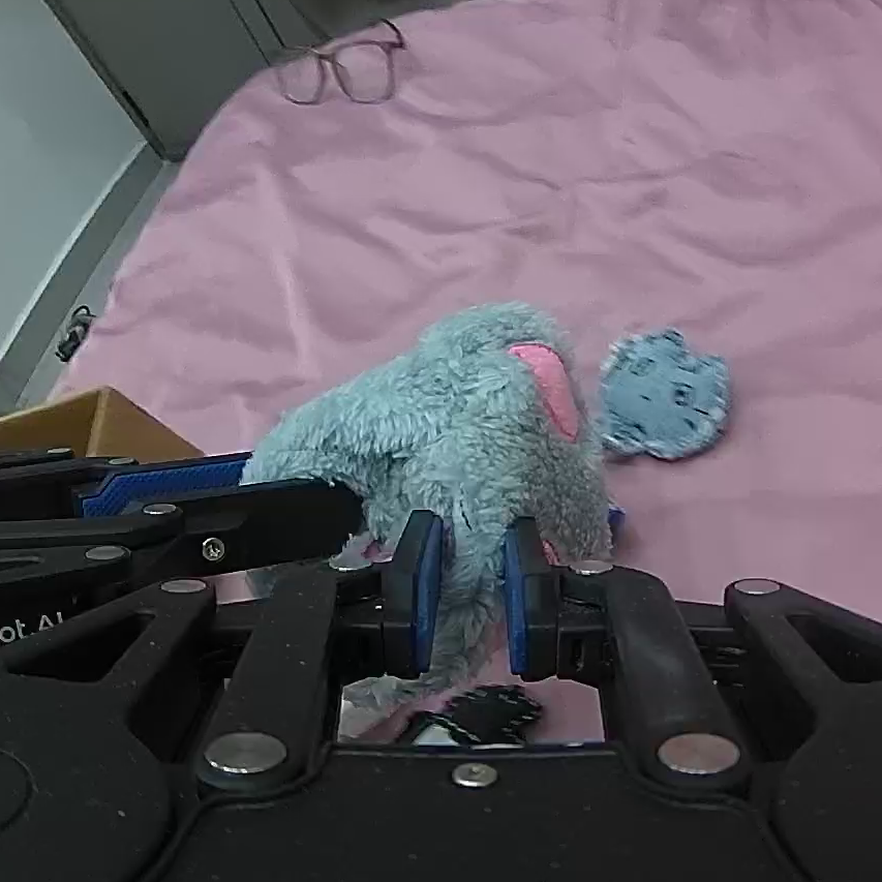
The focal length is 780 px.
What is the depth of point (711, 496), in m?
0.30
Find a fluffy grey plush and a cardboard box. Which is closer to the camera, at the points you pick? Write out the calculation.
Fluffy grey plush: pixel (460, 426), depth ≈ 14.9 cm
Cardboard box: pixel (98, 421), depth ≈ 33.2 cm
Comparison: 14.9 < 33.2
Closer: fluffy grey plush
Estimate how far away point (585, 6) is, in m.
0.54
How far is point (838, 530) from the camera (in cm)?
26.5
